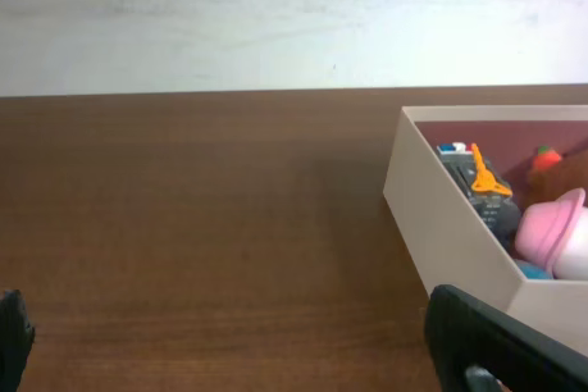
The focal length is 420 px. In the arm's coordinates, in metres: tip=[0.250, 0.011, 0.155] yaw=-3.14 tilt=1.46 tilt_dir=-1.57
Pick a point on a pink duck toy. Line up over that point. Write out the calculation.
Pink duck toy: at (584, 249)
Going straight down, the gripper lands: below the picture
Error right in the picture ≈ 0.207 m
Error up in the picture ≈ 0.117 m
Picture right, in the arm's axes = (cos(yaw), sin(yaw)) = (cos(-3.14), sin(-3.14)) = (-1.000, -0.002)
Picture up, in the arm's axes = (-sin(yaw), cos(yaw)) = (0.002, -1.000)
Move = error right × picture right + error up × picture up = 0.207 × (-1.000, -0.002) + 0.117 × (0.002, -1.000) = (-0.207, -0.117) m
New position = tip + move = (0.250, 0.011) + (-0.207, -0.117) = (0.043, -0.106) m
Length of the move = √((-0.207)² + (-0.117)²) = 0.238 m
Already lined up (within 0.02 m)? 0.238 ≥ 0.02, so no
